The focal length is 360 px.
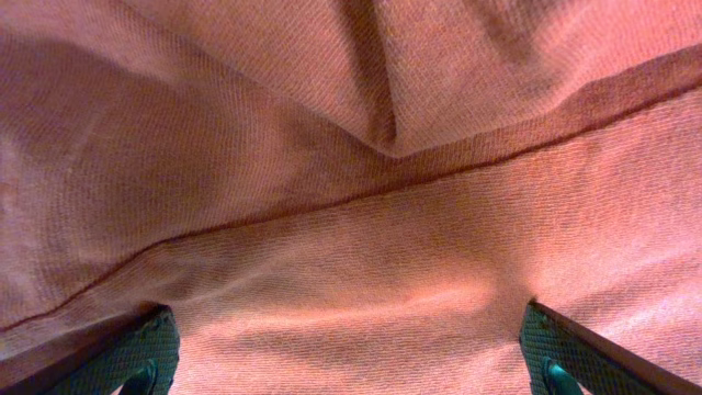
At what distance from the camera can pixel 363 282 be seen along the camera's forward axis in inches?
3.54

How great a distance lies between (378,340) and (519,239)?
1.88 inches

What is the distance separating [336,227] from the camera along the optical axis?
0.087 metres

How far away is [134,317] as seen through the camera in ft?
0.306

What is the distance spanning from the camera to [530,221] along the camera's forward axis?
0.085m

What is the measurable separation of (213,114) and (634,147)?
97mm

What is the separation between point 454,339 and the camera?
10.1 cm

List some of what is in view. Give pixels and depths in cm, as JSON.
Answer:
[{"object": "cloth", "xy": [362, 219], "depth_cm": 8.7}]

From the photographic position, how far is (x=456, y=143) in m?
0.083

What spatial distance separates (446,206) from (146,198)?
2.81 inches

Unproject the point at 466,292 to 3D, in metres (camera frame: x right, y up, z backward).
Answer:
(0.030, -0.025, -0.095)

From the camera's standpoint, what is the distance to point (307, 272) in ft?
0.291

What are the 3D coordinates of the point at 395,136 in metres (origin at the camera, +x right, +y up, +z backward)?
(0.009, 0.013, -0.078)

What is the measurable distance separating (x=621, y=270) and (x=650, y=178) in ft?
0.085

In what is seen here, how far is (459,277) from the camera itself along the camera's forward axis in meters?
0.091
